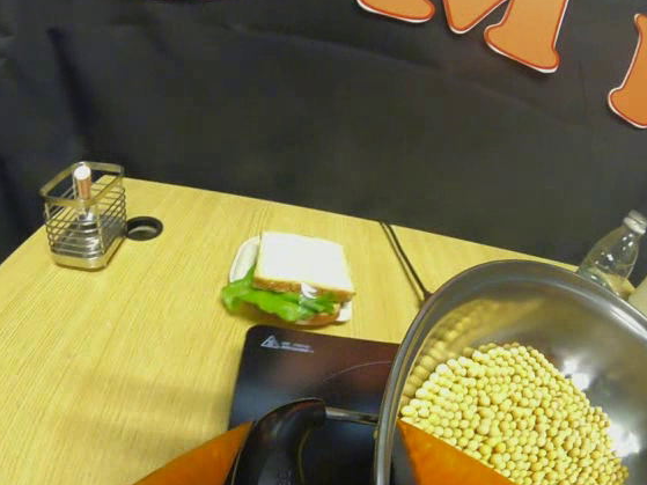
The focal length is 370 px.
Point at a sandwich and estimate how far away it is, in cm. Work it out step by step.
Position in the image: (295, 285)
Opposite edges: (250, 268), (353, 291)
Apparent size = √((353 - 250)² + (291 - 268)²) = 106 px
Actual size ≈ 11.0 cm
Depth = focal length · actual size / apparent size = 370 · 11.0 / 106 = 38.4 cm
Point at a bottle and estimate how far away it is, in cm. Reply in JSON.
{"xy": [609, 262], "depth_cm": 34.6}
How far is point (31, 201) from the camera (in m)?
0.588
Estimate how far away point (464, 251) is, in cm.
62.0
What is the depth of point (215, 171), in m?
0.618
